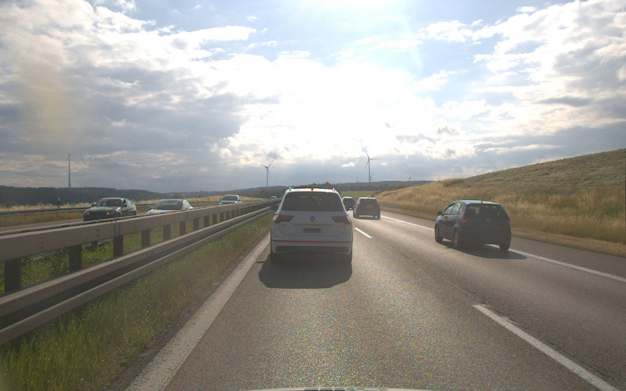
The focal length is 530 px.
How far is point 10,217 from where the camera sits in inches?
1144

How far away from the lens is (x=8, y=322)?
388cm

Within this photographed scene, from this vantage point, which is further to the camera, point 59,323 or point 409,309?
point 409,309

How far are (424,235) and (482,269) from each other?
1045cm

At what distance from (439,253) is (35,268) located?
1027cm

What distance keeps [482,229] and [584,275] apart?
4.69m

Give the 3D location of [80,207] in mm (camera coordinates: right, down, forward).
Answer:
(-17649, 1039, 39137)

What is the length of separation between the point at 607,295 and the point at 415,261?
4.65 meters

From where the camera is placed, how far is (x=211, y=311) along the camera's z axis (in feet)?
23.0

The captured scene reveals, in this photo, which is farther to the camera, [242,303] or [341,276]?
[341,276]

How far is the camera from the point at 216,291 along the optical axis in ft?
27.8

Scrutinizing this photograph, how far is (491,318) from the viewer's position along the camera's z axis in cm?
651

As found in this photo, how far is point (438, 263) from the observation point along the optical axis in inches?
475

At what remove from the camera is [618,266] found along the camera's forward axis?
40.7 feet

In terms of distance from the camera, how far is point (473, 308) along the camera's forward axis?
719cm

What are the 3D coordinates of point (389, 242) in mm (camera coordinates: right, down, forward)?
(2334, 1588, 17343)

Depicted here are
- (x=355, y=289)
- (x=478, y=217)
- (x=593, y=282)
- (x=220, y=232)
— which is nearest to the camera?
(x=355, y=289)

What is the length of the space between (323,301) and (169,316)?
217 cm

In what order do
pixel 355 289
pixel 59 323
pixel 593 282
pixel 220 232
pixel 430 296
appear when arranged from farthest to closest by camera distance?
1. pixel 220 232
2. pixel 593 282
3. pixel 355 289
4. pixel 430 296
5. pixel 59 323

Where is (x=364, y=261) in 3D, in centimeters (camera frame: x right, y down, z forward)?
(107, 153, 1220)

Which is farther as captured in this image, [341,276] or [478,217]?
[478,217]

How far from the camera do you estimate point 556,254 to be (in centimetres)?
1497

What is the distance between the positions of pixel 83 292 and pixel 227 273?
17.4 ft
